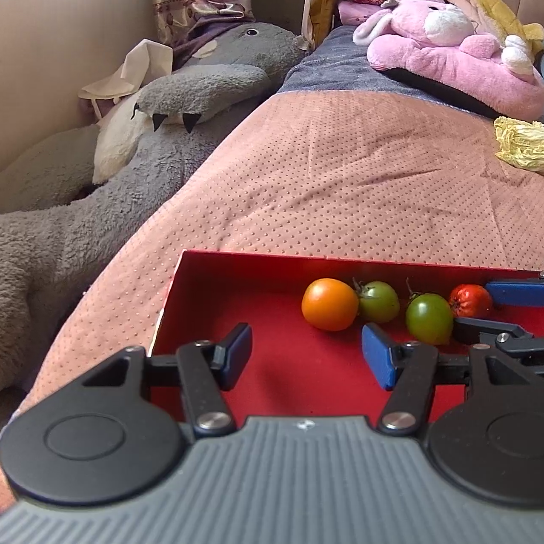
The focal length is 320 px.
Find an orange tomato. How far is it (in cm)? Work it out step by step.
Position in the image: (329, 300)
Opposite edges: (302, 298), (357, 311)
Apparent size = sqrt((357 - 302)^2 + (311 - 298)^2) = 57 px
Physical size: about 3.2 cm
Depth = focal length * physical size / apparent size = 320 * 3.2 / 57 = 18.0 cm
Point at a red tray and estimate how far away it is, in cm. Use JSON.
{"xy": [301, 370], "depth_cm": 17.0}
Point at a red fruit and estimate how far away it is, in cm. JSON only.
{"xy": [468, 300], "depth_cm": 18.4}
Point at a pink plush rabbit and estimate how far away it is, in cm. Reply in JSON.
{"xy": [430, 39], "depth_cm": 44.9}
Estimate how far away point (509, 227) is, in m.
0.28
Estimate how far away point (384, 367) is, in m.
0.11
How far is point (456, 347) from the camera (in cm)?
18.7
